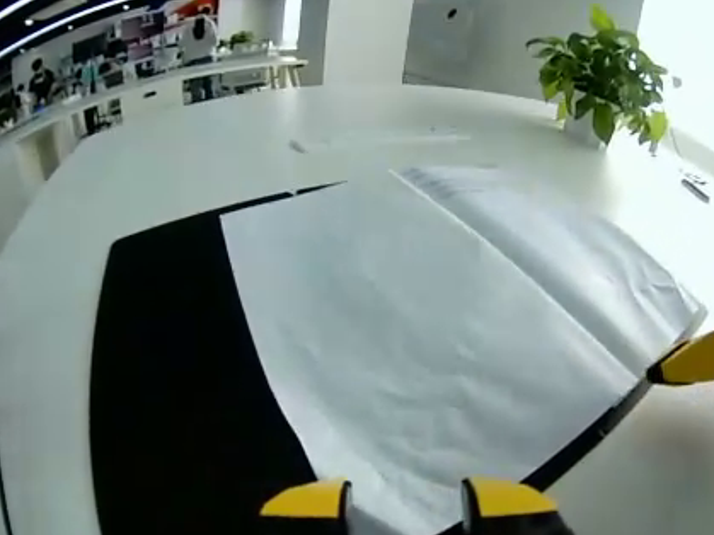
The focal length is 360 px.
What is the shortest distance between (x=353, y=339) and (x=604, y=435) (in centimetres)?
15.0

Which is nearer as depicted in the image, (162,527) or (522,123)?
(162,527)

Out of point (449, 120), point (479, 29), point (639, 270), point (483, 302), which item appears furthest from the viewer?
point (479, 29)

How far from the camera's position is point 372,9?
2.31m

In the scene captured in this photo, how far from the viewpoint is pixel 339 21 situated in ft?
7.47

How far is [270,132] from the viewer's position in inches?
21.19

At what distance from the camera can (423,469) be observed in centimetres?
13.4

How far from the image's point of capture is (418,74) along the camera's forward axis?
3.28 m

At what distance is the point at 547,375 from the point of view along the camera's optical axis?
0.558ft

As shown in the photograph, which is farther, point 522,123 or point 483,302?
point 522,123

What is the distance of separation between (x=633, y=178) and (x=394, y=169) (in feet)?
1.76

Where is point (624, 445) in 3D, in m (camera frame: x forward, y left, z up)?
(0.136, -0.143, -0.093)

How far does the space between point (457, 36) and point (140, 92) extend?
2.59 metres

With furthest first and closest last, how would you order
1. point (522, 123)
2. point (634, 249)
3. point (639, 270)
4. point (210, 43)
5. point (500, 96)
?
point (210, 43)
point (500, 96)
point (522, 123)
point (634, 249)
point (639, 270)

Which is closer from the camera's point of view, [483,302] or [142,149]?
[483,302]

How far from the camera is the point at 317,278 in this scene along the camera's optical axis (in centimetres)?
23.8

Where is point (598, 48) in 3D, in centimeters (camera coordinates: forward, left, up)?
(60.0, -54.1, 56.0)

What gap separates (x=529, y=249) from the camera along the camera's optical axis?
0.26 meters

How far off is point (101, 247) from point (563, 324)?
388 mm

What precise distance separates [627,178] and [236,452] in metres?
0.76

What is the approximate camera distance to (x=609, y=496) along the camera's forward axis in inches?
4.52

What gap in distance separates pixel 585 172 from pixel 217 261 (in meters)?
0.57

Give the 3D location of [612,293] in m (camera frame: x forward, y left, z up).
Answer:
(0.225, -0.194, -0.014)
